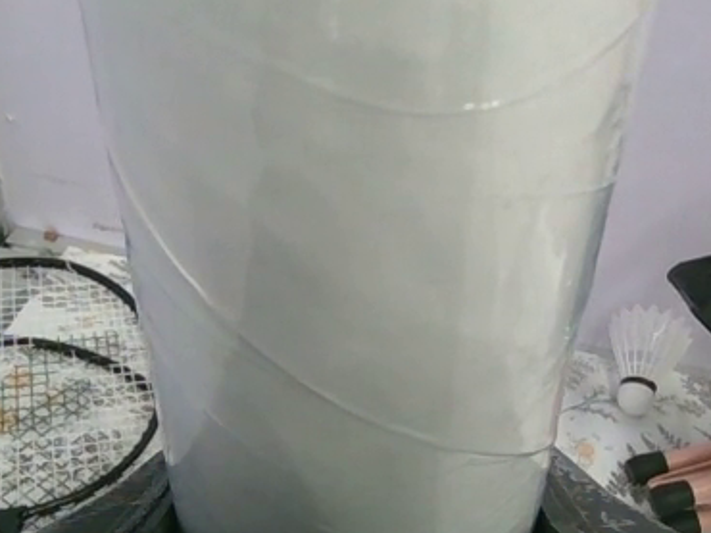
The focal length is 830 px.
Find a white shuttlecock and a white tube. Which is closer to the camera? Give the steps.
White shuttlecock: pixel (646, 329), depth ≈ 62.6 cm
White tube: pixel (364, 31), depth ≈ 5.8 cm
Depths: 5.8 < 62.6
Closer: white tube
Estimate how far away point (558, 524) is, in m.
0.094
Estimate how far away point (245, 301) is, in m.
0.073
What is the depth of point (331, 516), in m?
0.085
